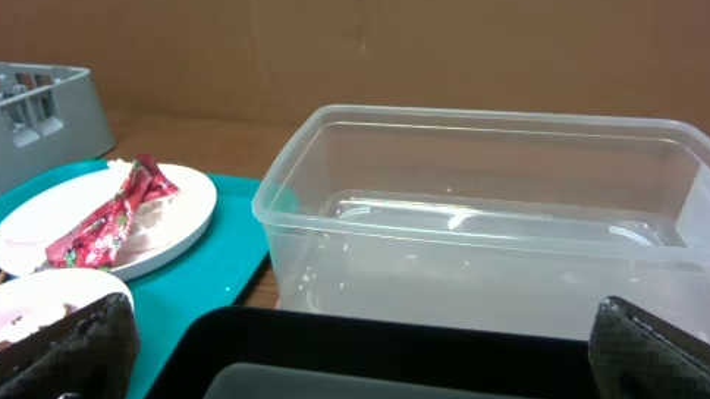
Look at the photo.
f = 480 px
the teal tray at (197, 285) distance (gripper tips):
32.0 cm
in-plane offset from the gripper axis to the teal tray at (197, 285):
left: 13.2 cm, then down: 18.6 cm
